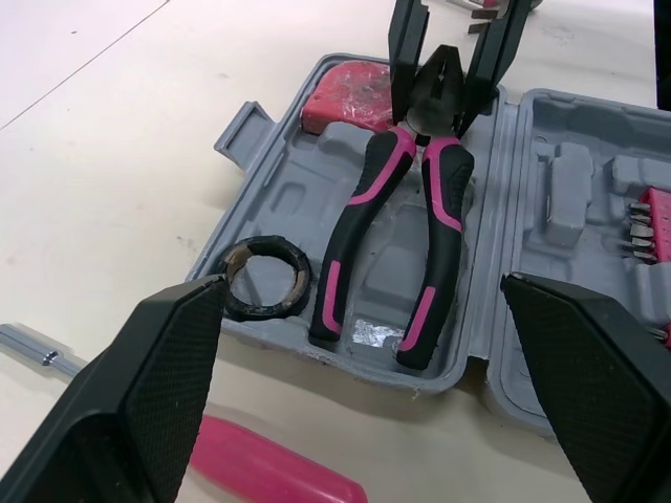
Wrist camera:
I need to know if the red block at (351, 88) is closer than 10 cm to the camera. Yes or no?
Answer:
no
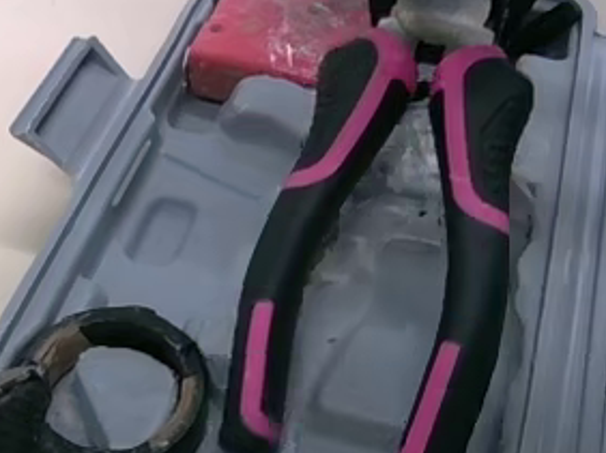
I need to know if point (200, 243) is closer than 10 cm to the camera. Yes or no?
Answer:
no
